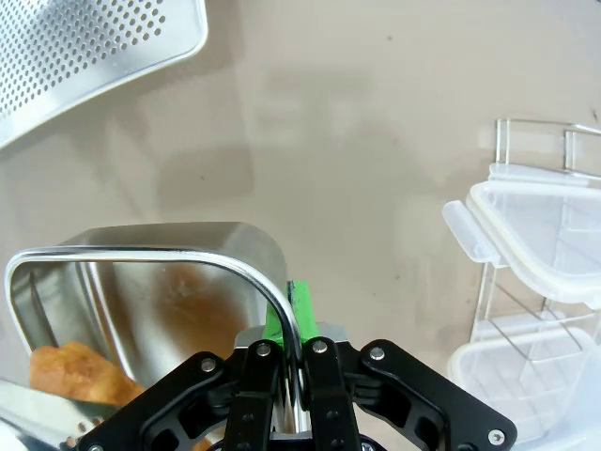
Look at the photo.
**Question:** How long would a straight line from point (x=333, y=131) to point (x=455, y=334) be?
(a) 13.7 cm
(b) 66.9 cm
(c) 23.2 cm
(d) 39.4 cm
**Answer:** (c)

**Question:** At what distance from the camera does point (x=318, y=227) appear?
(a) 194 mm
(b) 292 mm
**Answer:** (b)

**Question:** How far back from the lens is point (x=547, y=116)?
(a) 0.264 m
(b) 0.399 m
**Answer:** (a)

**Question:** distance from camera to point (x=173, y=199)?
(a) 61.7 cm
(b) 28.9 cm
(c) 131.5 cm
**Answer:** (b)

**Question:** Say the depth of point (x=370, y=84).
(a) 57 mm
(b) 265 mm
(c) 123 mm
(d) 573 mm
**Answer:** (b)

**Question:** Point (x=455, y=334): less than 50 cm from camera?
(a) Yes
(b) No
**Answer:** (a)

